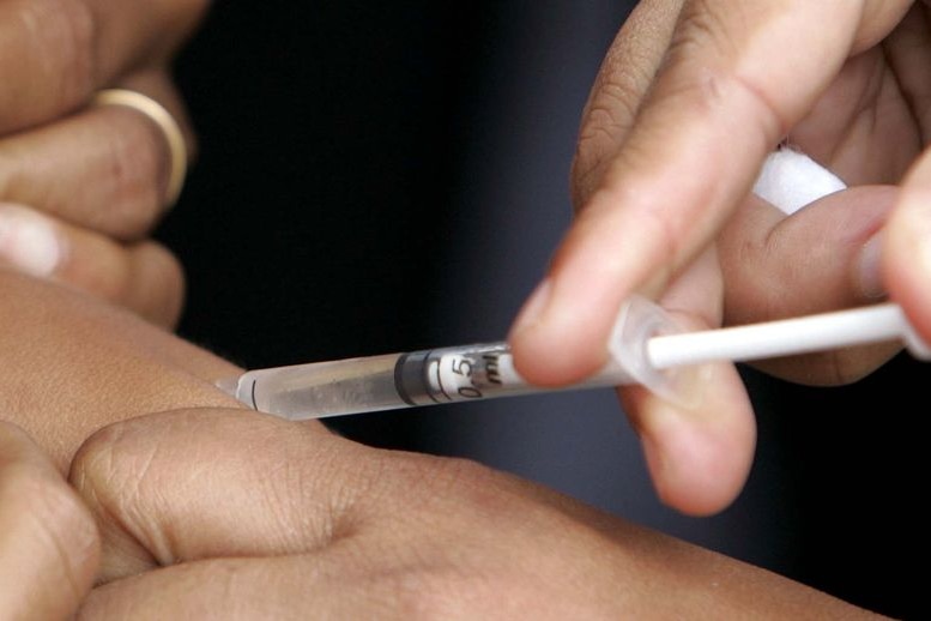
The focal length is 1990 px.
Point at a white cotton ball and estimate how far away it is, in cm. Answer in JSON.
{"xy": [795, 180], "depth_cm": 29.6}
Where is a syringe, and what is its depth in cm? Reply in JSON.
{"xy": [496, 368], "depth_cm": 25.8}
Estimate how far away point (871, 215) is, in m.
0.283
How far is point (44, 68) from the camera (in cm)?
35.4
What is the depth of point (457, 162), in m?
0.426
